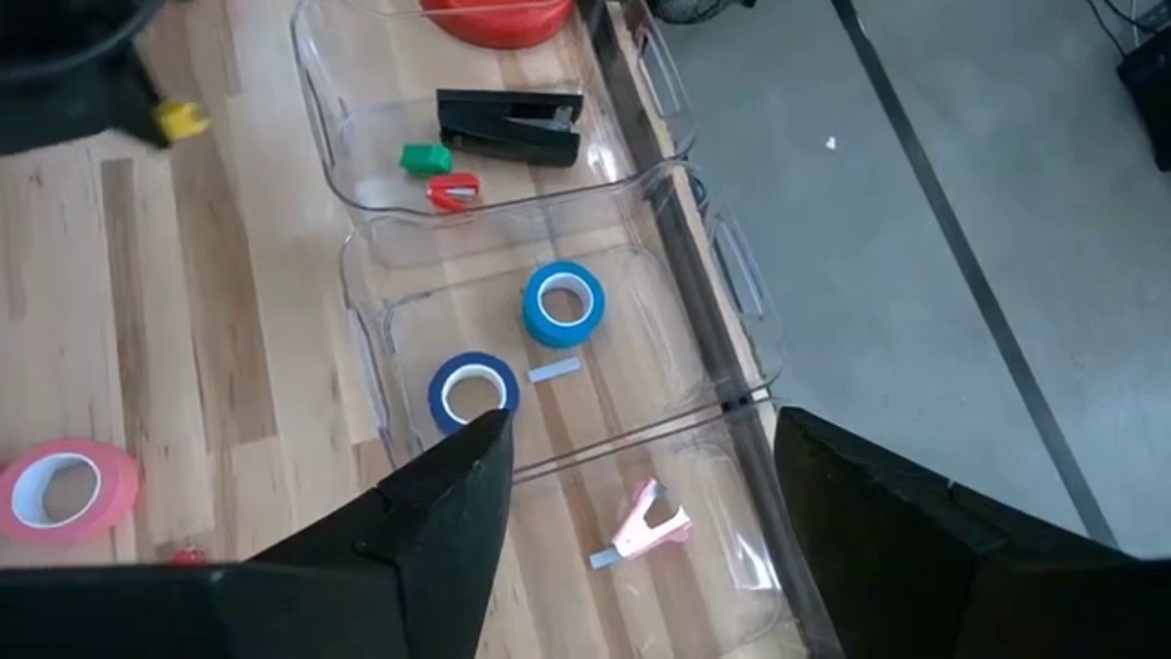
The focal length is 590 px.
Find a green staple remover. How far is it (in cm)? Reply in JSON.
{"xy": [425, 158], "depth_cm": 46.4}
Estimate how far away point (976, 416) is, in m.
1.58
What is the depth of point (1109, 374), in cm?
173.4
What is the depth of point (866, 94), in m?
1.88
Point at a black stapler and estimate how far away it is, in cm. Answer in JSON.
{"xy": [509, 121], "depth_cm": 48.3}
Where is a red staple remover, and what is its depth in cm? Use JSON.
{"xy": [452, 189], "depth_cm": 46.9}
